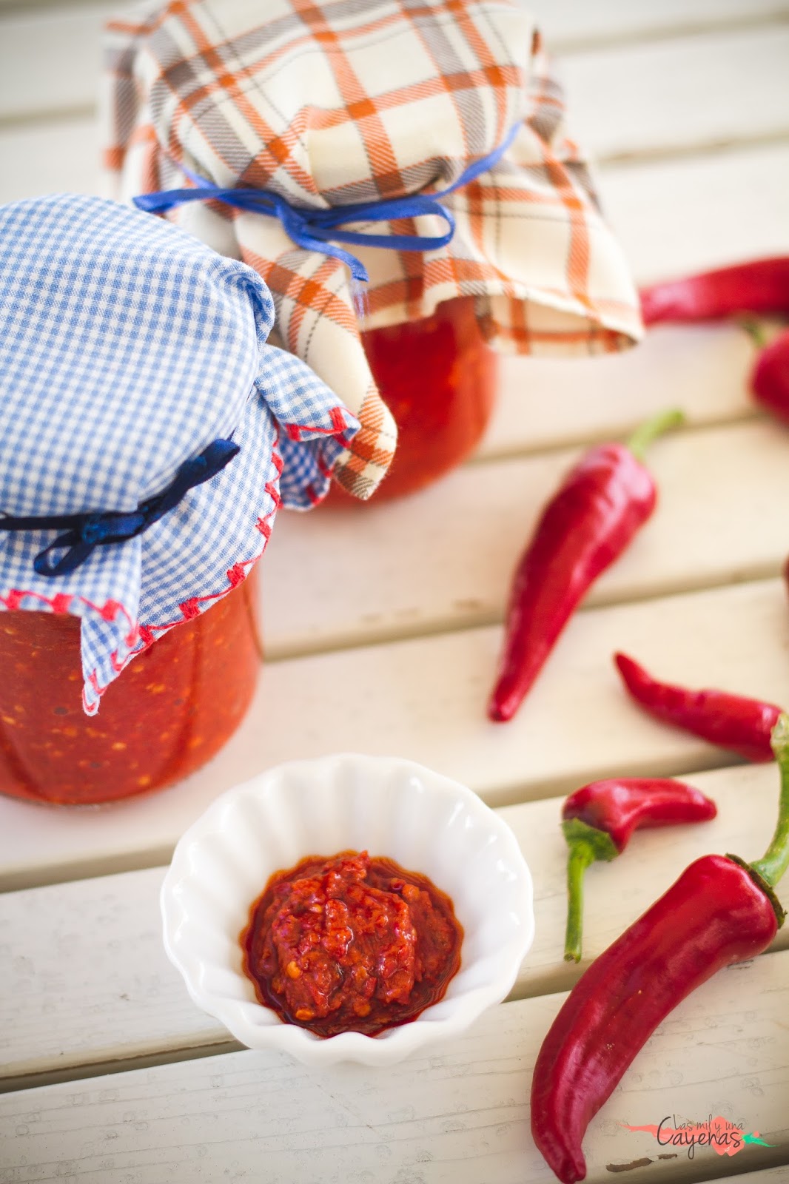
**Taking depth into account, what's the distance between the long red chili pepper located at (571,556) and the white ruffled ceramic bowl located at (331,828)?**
10.2 cm

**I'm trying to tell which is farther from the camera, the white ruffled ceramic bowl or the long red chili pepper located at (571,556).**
the long red chili pepper

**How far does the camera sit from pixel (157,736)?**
36.3 cm

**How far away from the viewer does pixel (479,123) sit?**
36.2 cm

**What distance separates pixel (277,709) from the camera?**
40.4 cm

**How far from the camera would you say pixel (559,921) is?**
36.6 cm

